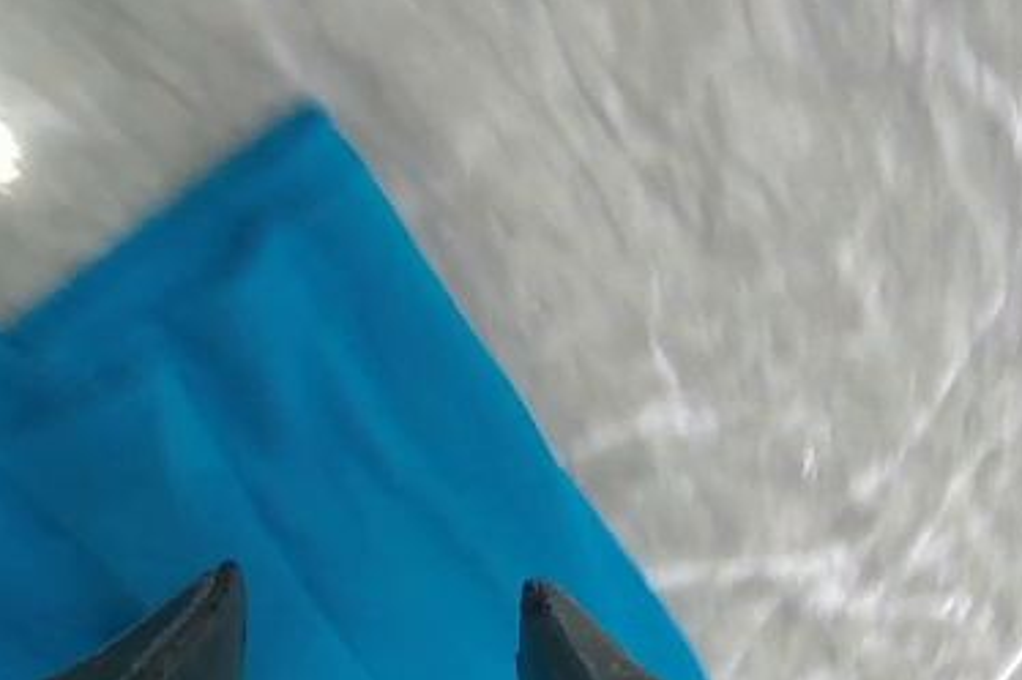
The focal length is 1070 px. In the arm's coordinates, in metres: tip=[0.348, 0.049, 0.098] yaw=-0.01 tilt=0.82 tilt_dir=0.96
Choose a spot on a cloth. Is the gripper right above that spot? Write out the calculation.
Cloth: at (258, 386)
Spot straight below the gripper: (187, 478)
Gap right in the picture ≈ 0.015 m
Gap up in the picture ≈ 0.018 m
Picture right, in the arm's axes = (cos(yaw), sin(yaw)) = (cos(-0.01), sin(-0.01)) = (1.000, -0.010)
Picture up, in the arm's axes = (-sin(yaw), cos(yaw)) = (0.010, 1.000)
Move = gap right * picture right + gap up * picture up = 0.015 * (1.000, -0.010) + 0.018 * (0.010, 1.000) = (0.015, 0.018) m
New position = tip + move = (0.348, 0.049) + (0.015, 0.018) = (0.363, 0.067) m
Distance to move = sqrt(0.015^2 + 0.018^2) = 0.023 m
Lined up (within 0.02 m)? 0.023 >= 0.02, so no
